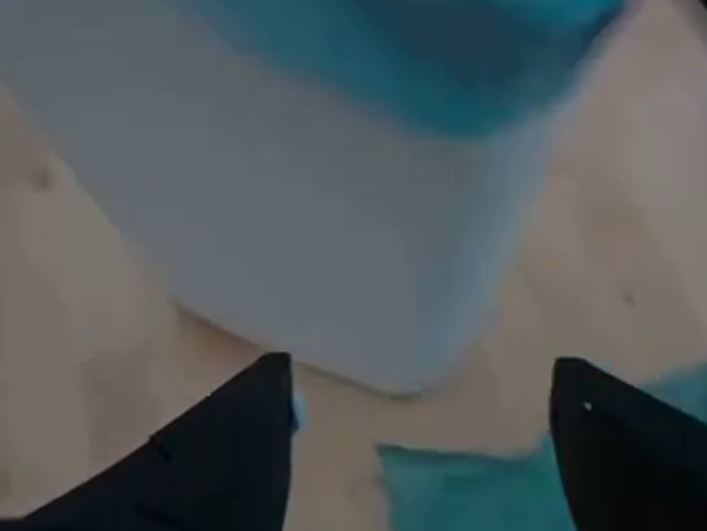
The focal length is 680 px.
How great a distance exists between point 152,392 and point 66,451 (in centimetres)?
5.1

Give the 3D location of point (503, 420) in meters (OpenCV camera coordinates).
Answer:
(0.078, 0.080, 0.342)

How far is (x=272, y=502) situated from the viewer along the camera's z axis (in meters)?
0.089

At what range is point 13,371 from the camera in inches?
14.75

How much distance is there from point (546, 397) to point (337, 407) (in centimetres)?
11.0

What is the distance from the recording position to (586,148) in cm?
42.6

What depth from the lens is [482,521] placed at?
30.9cm

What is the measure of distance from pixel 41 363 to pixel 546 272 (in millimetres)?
290

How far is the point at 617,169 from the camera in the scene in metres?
0.416

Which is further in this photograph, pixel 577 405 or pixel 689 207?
pixel 689 207

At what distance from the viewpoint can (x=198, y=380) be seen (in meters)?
0.367

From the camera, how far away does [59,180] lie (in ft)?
1.462

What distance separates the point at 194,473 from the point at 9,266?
0.396 m

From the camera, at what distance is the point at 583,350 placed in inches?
14.14

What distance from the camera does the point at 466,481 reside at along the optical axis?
31.7 centimetres

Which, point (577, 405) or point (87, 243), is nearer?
point (577, 405)

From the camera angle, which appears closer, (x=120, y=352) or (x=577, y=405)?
(x=577, y=405)

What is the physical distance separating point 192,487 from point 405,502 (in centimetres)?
27.5

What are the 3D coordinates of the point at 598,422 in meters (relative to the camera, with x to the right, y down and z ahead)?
(0.031, 0.020, 0.082)

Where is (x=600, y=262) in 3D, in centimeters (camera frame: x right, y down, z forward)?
(14.4, -0.2, 38.5)
